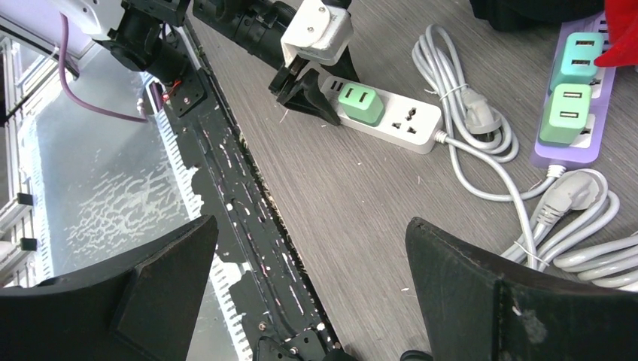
With the green plug at pixel x=360, y=101 as the fixed target, is the socket strip at pixel x=577, y=156 moved down or up in the image? Answer: up
which direction does the green plug at pixel x=360, y=101 need to be dragged to reach the socket strip at pixel x=577, y=156, right or left? Answer: right
In the wrist camera image, does the white power strip at pixel x=411, y=123 need to be moved right or left to be at the socket strip at pixel x=577, y=156? Answer: right
Would advancing the gripper 13 cm along its pointing direction carry the fingertips beyond the point level with the green plug at pixel x=360, y=101? Answer: no
